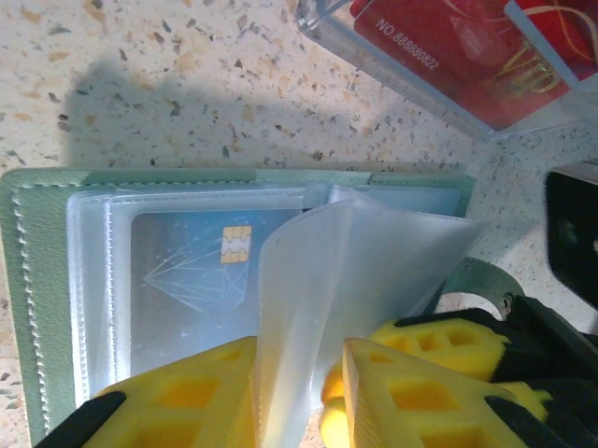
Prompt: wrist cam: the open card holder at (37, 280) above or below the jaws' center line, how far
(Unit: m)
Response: 0.025 up

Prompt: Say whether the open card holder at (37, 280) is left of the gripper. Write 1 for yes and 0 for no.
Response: 1

